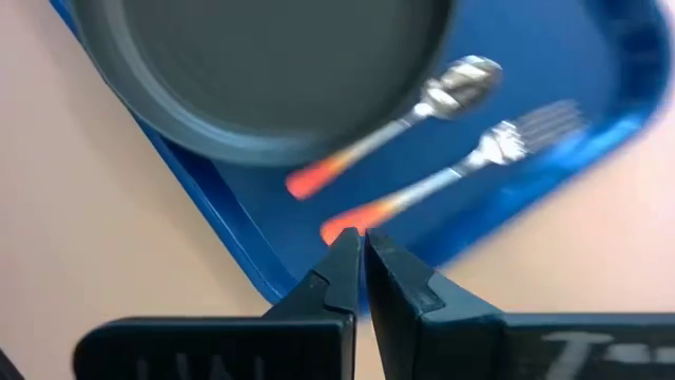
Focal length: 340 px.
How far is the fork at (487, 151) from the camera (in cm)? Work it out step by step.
True size ≈ 23.8 cm
Edges: (320, 229), (578, 110)
Size in the image = √((578 - 320)² + (229 - 110)²) = 284 px
Distance from the camera = focal length · true size / size in the image = 340 · 23.8 / 284 = 28.5 cm
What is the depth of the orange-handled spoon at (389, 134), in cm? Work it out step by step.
True size ≈ 19.1 cm
Edges: (298, 198), (495, 62)
Size in the image = √((495 - 298)² + (198 - 62)²) = 239 px
Distance from the camera = focal length · true size / size in the image = 340 · 19.1 / 239 = 27.2 cm
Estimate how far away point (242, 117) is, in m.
0.269
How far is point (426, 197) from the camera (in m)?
0.292
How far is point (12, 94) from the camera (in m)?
0.286
